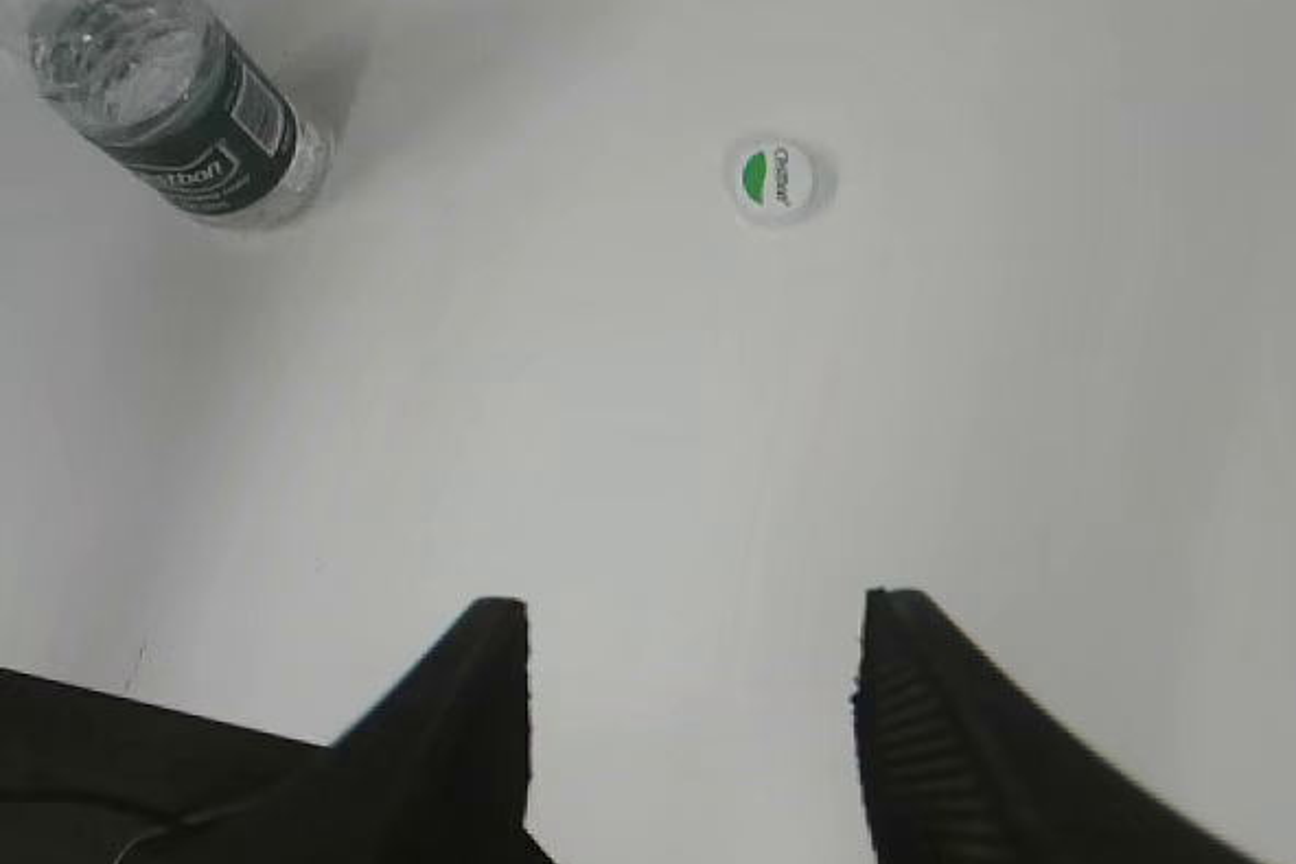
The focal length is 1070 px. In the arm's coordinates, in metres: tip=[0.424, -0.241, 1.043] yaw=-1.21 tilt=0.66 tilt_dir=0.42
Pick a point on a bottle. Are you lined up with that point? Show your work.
Bottle: at (176, 97)
Going straight down, the gripper lands at: (717, 693)
Gap right in the picture ≈ -0.165 m
Gap up in the picture ≈ 0.182 m
Picture right, in the arm's axes = (cos(yaw), sin(yaw)) = (cos(-1.21), sin(-1.21)) = (0.353, -0.936)
Picture up, in the arm's axes = (-sin(yaw), cos(yaw)) = (0.936, 0.353)
Move = gap right × picture right + gap up × picture up = -0.165 × (0.353, -0.936) + 0.182 × (0.936, 0.353) = (0.112, 0.219) m
New position = tip + move = (0.424, -0.241) + (0.112, 0.219) = (0.536, -0.022) m
Length of the move = √(0.112² + 0.219²) = 0.246 m
Lined up (within 0.02 m)? 0.246 ≥ 0.02, so no
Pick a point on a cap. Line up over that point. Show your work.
Cap: at (769, 178)
Going straight down, the gripper lands at: (717, 693)
Gap right in the picture ≈ 0.022 m
Gap up in the picture ≈ 0.192 m
Picture right, in the arm's axes = (cos(yaw), sin(yaw)) = (cos(-1.21), sin(-1.21)) = (0.353, -0.936)
Picture up, in the arm's axes = (-sin(yaw), cos(yaw)) = (0.936, 0.353)
Move = gap right × picture right + gap up × picture up = 0.022 × (0.353, -0.936) + 0.192 × (0.936, 0.353) = (0.187, 0.047) m
New position = tip + move = (0.424, -0.241) + (0.187, 0.047) = (0.611, -0.194) m
Length of the move = √(0.187² + 0.047²) = 0.193 m
Already lined up (within 0.02 m)? 0.193 ≥ 0.02, so no
